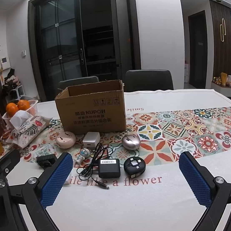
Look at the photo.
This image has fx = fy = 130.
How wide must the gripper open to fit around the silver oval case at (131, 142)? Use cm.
5 cm
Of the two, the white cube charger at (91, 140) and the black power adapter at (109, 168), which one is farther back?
The white cube charger
